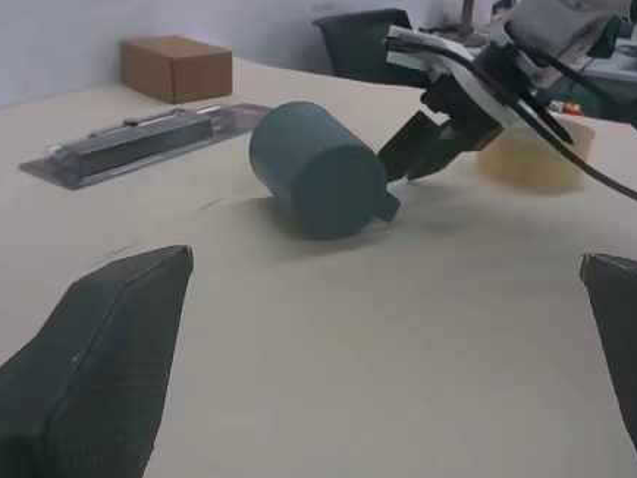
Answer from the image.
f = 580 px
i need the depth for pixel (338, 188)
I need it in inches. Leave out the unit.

15.2

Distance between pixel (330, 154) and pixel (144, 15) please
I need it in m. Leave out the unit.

0.577

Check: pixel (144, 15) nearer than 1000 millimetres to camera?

Yes.

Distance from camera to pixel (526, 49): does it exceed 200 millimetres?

Yes.

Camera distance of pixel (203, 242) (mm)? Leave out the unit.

405

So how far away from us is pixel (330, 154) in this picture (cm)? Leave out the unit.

37.3

